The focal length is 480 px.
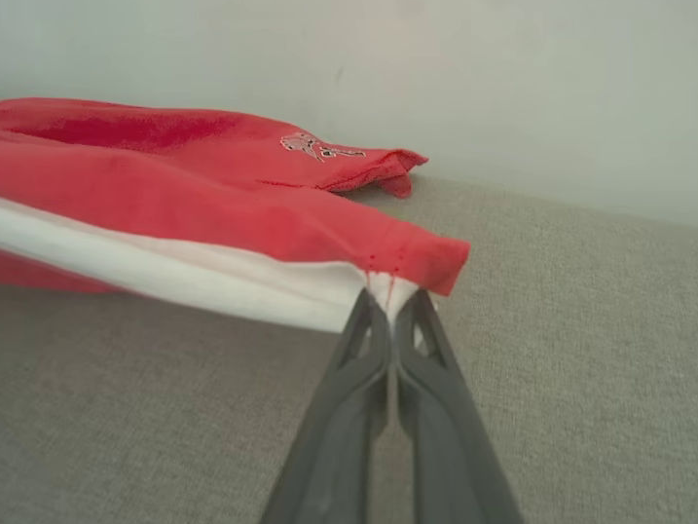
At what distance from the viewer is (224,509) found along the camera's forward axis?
180mm

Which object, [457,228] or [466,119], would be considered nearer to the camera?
[457,228]

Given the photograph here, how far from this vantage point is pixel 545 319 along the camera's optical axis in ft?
0.786

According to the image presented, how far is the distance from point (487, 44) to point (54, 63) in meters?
0.502

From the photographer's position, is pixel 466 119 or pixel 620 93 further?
pixel 466 119

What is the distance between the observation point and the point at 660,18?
1.150ft

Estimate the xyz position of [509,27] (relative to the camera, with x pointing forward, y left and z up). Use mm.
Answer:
(398, -137, 200)

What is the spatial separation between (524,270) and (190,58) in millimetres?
434

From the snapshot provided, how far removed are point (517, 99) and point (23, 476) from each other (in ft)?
1.439

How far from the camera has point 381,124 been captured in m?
0.500

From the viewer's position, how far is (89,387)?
22.0cm

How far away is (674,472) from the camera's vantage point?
0.179 meters

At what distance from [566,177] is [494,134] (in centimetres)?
8.6

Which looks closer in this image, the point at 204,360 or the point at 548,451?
the point at 548,451

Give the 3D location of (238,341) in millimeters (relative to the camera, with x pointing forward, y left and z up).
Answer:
(233, 52, -38)

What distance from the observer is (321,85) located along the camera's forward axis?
0.497 meters

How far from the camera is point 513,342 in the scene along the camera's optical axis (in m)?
0.229

